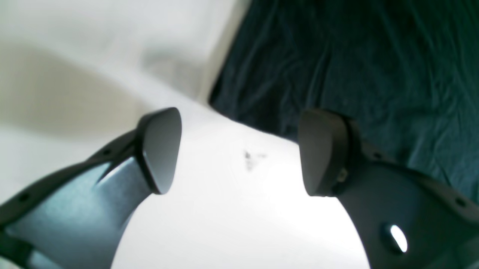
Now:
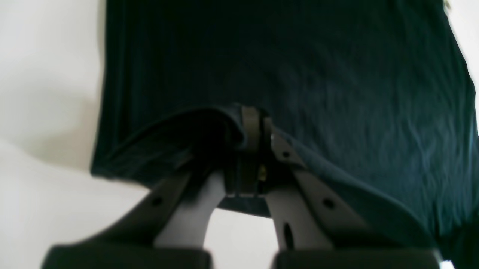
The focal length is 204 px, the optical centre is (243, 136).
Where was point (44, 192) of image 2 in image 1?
[129, 12]
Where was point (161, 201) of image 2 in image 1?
on the gripper
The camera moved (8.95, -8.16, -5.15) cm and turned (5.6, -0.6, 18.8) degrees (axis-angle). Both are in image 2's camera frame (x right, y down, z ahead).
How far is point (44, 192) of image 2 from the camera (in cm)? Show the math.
Same point in image 1: (129, 12)
Lens distortion: small
Corrected for the turn = (129, 12) rotated by (-5.6, 0.6, -18.8) degrees = (108, 78)
Disparity in y = 78 - 192 = -114 px
Pixels from centre = 78 - 136 = -58 px
Depth = (focal length × move down - pixels from centre × move ahead) / disparity = (204 × (-8.16) - (-58) × (-5.15)) / (-114) = (-1664.64 - 298.7) / (-114) = -1963.34 / (-114) = 17.2 cm
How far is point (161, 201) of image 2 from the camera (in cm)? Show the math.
Same point in image 1: it moves with the camera, so can't triangulate
Depth ≈ 6.2 cm
